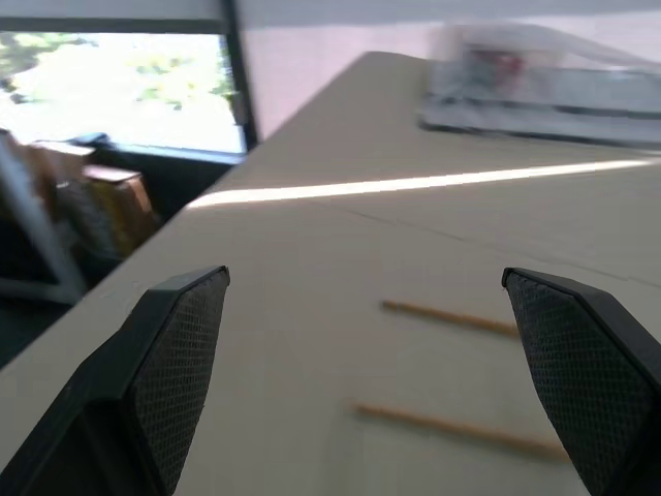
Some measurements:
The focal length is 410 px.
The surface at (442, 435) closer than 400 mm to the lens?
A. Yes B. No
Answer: A
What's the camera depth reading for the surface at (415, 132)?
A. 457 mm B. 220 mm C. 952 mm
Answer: A
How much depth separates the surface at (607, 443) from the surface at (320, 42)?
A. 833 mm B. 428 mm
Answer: A
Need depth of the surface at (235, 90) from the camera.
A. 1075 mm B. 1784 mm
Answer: A
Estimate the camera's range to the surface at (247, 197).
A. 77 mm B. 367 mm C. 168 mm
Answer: B
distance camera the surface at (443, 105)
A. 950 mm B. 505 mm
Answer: B
